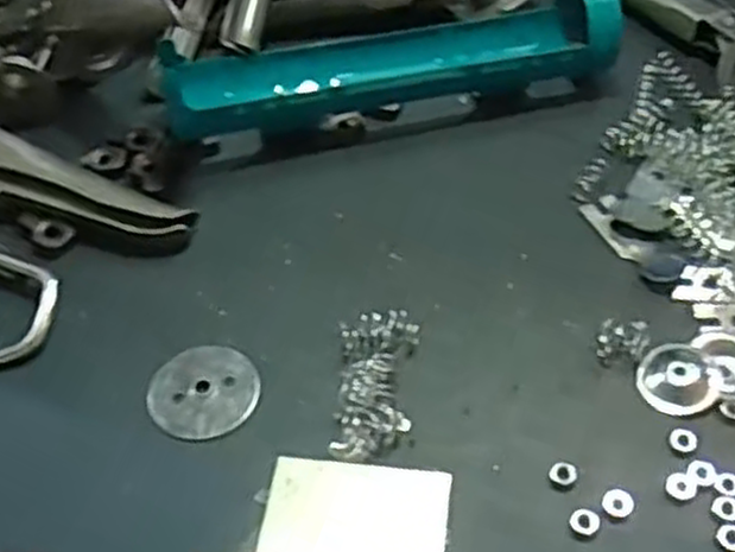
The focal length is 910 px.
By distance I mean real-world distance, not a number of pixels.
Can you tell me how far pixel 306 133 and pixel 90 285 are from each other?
5.58 inches

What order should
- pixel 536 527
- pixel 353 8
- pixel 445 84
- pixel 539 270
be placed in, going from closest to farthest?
pixel 536 527 → pixel 539 270 → pixel 445 84 → pixel 353 8

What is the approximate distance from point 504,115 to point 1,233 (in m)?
0.275

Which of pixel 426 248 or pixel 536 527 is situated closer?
pixel 536 527

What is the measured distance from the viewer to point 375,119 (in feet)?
1.655

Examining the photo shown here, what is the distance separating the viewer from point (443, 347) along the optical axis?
1.350 feet

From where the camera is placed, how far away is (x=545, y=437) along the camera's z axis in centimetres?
38.1

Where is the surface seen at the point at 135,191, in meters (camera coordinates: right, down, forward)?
(-0.120, -0.044, 0.475)

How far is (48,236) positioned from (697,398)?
0.316 metres

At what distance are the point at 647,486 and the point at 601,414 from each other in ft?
0.120

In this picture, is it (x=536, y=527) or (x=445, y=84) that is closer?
(x=536, y=527)

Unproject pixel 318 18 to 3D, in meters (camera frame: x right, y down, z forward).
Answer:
(-0.029, -0.152, 0.539)

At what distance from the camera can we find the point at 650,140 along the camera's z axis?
0.476 metres

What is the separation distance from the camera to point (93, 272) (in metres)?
0.440

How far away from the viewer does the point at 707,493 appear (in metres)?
0.358

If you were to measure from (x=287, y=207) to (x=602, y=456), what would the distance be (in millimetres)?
200

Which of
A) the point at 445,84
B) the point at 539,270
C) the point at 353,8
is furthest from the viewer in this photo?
the point at 353,8

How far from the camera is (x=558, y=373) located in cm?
40.1

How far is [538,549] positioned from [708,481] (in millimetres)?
75

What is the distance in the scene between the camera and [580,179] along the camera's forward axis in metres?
0.468

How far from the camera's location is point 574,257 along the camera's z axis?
1.445 feet

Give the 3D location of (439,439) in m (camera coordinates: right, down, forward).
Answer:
(0.031, 0.069, 0.383)

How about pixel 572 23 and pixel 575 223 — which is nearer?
pixel 575 223
